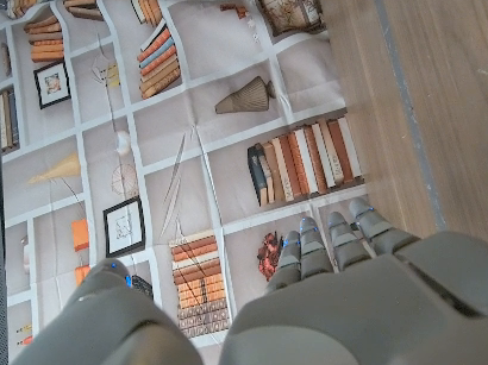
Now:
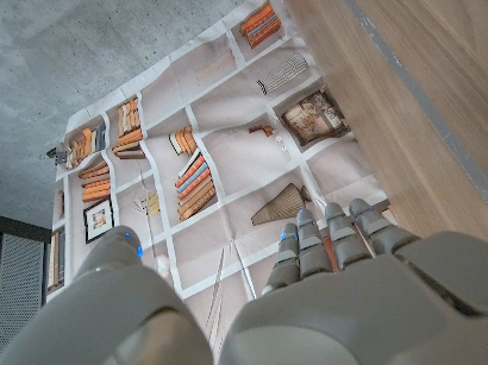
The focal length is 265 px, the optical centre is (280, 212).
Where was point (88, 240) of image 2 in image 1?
[42, 105]
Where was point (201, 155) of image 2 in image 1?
[167, 28]
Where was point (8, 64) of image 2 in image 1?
out of view
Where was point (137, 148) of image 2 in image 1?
[93, 6]
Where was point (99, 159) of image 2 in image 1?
[48, 13]
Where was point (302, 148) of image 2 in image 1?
[275, 38]
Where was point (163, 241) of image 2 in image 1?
[124, 117]
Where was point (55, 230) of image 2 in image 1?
[2, 89]
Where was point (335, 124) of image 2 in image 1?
[312, 18]
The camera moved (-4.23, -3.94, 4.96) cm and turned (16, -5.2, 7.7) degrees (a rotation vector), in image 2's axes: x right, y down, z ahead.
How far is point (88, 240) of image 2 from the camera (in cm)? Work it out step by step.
In image 1: (42, 105)
Lens distortion: small, but non-square pixels can throw off triangulation
Depth ≈ 71.1 cm
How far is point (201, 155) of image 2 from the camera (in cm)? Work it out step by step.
In image 1: (167, 28)
Lens distortion: small, but non-square pixels can throw off triangulation
Depth ≈ 68.6 cm
